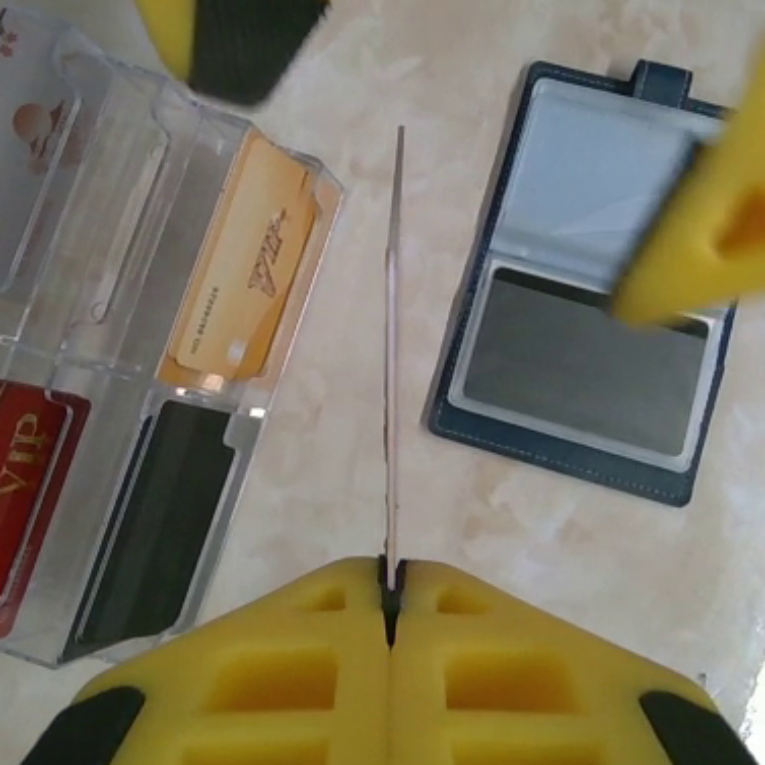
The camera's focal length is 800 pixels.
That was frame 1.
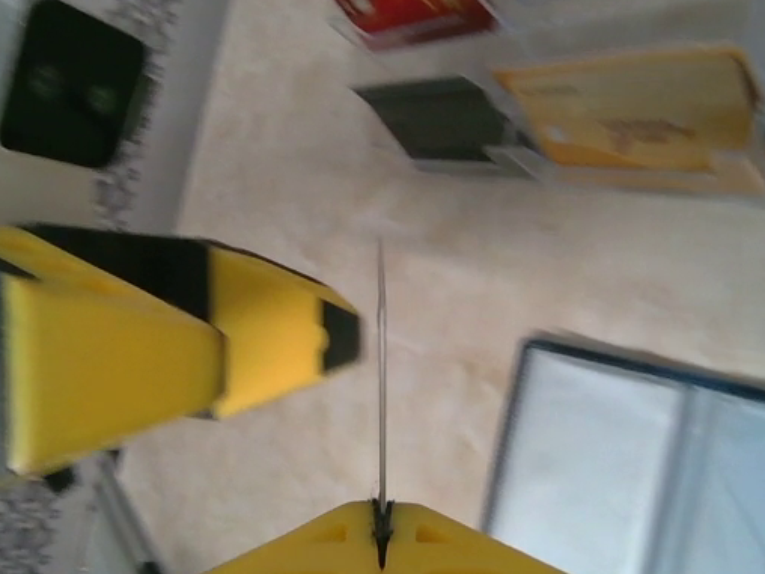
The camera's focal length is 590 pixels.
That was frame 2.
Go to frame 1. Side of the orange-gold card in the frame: left.
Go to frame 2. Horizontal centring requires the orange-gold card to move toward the left.
